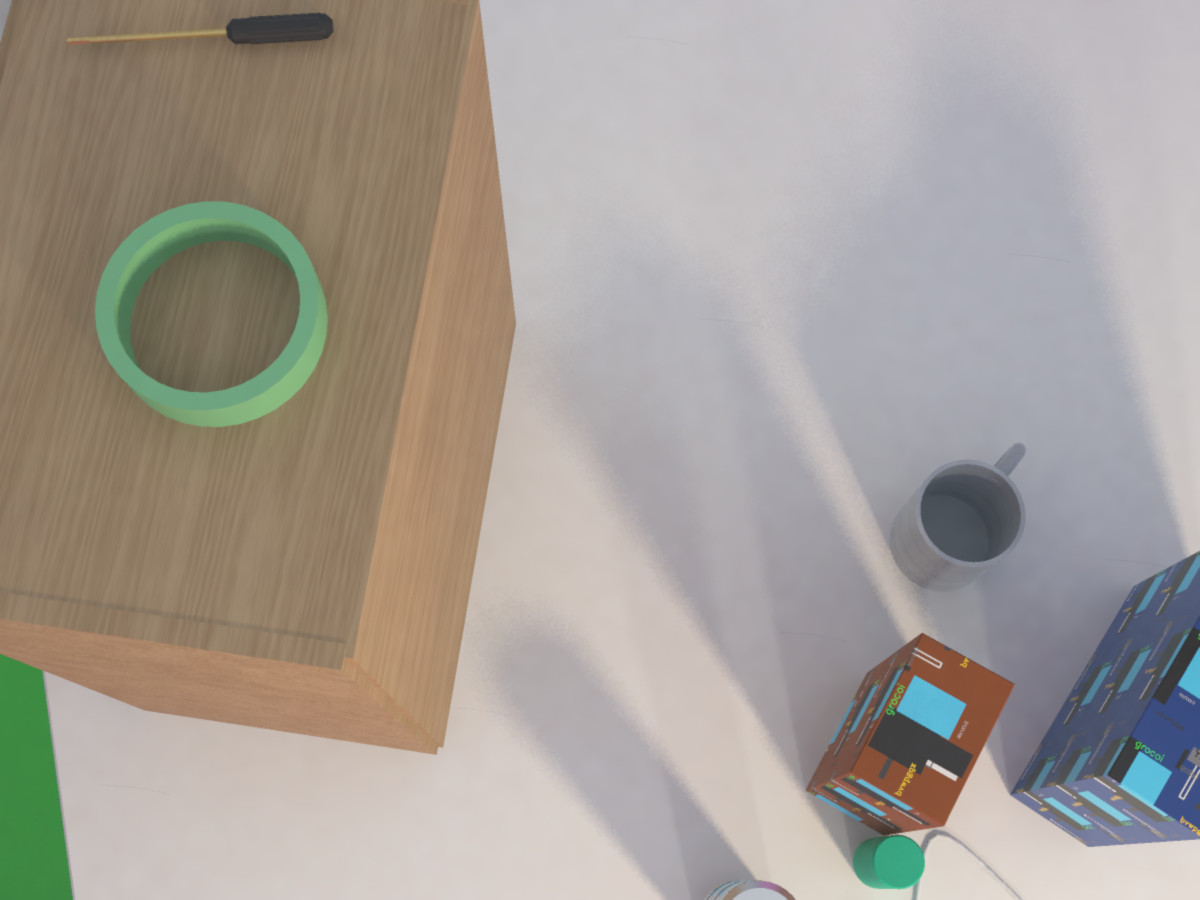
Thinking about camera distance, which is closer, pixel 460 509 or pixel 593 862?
pixel 460 509

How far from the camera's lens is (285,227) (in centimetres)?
68.2

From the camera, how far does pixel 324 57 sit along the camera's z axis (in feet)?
2.309

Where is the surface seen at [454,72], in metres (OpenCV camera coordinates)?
(-0.065, -0.168, 0.702)

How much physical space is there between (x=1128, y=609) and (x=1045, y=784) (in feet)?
0.499

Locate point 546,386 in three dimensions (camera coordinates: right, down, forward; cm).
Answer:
(-3.8, -4.5, 111.9)

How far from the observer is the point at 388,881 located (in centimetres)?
102.9

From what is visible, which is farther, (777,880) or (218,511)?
(777,880)

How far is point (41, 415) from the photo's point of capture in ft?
2.160

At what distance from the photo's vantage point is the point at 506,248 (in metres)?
0.991

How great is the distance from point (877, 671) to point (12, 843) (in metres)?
1.295

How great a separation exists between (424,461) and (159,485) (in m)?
0.145

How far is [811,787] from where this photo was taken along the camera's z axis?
1.019 meters

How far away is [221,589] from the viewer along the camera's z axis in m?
0.640

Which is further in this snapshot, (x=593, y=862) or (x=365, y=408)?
(x=593, y=862)

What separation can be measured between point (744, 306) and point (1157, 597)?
0.345m

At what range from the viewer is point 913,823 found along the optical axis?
91.9cm
